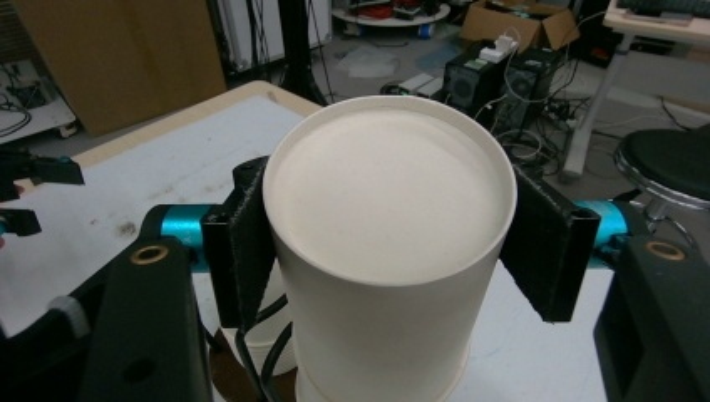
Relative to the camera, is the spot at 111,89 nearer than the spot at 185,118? no
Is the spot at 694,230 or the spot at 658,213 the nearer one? the spot at 658,213
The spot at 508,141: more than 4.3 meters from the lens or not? no
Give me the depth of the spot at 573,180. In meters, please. approximately 1.5 meters
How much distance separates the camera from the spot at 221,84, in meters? approximately 2.1 meters
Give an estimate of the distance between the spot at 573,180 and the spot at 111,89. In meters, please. approximately 2.1 meters
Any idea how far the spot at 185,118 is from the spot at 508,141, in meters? approximately 1.5 meters
